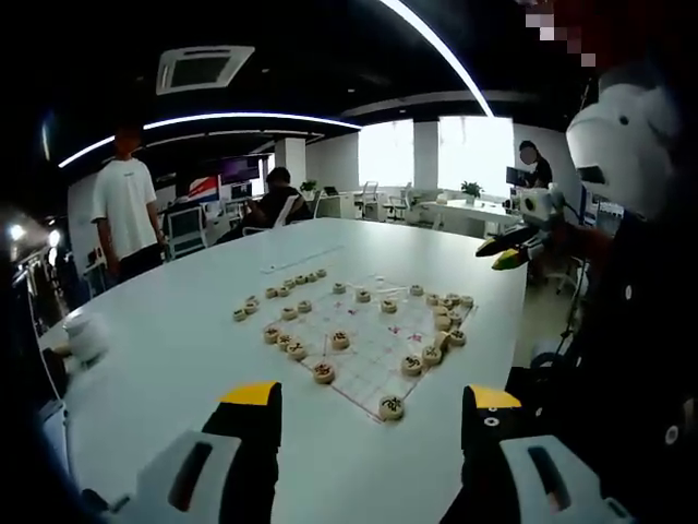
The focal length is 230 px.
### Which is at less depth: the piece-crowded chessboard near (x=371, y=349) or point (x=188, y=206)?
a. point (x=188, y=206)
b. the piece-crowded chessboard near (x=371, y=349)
b. the piece-crowded chessboard near (x=371, y=349)

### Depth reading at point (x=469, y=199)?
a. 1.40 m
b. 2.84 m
b. 2.84 m

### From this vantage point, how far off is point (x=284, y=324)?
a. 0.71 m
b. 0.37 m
b. 0.37 m

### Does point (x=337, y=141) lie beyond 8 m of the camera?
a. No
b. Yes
a. No

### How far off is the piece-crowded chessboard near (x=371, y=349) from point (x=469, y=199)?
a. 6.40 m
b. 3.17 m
b. 3.17 m

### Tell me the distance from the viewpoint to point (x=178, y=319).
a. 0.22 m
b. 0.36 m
b. 0.36 m

